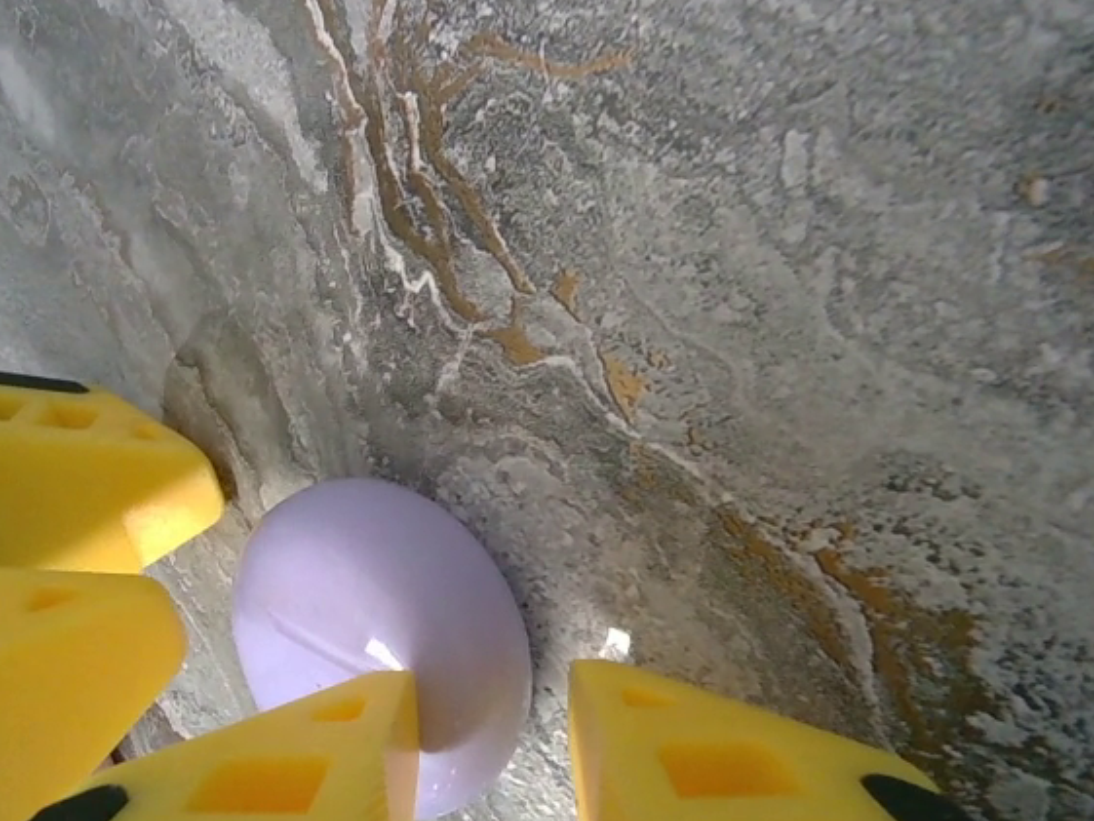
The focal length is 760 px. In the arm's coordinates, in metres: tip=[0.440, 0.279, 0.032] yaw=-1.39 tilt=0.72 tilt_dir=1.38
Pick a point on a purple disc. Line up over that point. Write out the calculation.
Purple disc: at (361, 580)
Where the gripper would land: (499, 693)
Offset right in the picture ≈ -0.019 m
Offset up in the picture ≈ 0.012 m
Picture right, in the arm's axes = (cos(yaw), sin(yaw)) = (cos(-1.39), sin(-1.39)) = (0.180, -0.984)
Picture up, in the arm's axes = (-sin(yaw), cos(yaw)) = (0.984, 0.180)
Move = offset right · picture right + offset up · picture up = -0.019 · (0.180, -0.984) + 0.012 · (0.984, 0.180) = (0.008, 0.021) m
Target = tip + move = (0.440, 0.279) + (0.008, 0.021) = (0.448, 0.300) m
Distance to move = √(0.008² + 0.021²) = 0.022 m
Lined up to begin with (within 0.02 m)? 0.022 ≥ 0.02, so no
